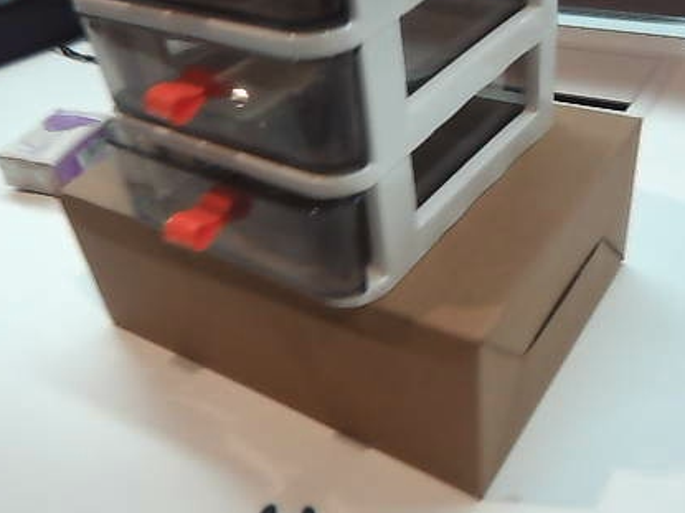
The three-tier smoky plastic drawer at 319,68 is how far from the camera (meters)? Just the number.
0.225
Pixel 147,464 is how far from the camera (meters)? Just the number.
0.350
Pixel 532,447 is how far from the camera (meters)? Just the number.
0.329
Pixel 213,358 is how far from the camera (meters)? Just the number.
0.379
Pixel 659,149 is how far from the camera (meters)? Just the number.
0.492
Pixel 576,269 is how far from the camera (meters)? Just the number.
0.339
